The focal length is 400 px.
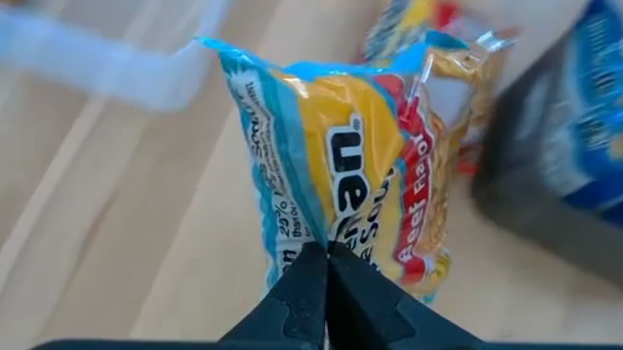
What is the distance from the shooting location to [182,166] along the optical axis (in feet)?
0.888

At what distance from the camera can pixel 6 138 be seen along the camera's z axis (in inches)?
9.80

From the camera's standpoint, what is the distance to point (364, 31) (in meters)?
0.336

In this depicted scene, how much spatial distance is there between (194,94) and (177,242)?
10.7 cm

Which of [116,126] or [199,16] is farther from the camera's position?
[199,16]

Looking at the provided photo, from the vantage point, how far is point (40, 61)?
0.880 feet

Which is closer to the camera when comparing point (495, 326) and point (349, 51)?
point (495, 326)

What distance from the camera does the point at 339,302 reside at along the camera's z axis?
0.083 meters

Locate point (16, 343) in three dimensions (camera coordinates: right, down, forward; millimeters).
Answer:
(-171, 98, 218)

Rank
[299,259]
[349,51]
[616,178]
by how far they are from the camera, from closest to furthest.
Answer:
1. [299,259]
2. [616,178]
3. [349,51]

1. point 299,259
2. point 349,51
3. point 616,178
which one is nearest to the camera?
point 299,259

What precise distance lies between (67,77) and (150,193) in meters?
0.102

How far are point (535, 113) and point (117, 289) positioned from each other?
0.936 feet

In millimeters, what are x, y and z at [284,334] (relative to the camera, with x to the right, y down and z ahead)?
(-4, 24, 59)

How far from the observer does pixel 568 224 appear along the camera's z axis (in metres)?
0.289

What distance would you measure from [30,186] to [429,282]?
243mm

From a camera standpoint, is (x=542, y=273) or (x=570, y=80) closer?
(x=570, y=80)

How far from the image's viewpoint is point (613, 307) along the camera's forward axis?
1.029 ft

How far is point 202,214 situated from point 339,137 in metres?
0.183

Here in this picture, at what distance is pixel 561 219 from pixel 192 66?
279 millimetres

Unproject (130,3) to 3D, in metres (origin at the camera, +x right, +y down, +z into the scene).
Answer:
(-0.137, -0.129, 0.297)

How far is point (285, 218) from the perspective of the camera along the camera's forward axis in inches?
4.28

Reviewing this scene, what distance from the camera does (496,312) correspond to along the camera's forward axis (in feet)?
0.957
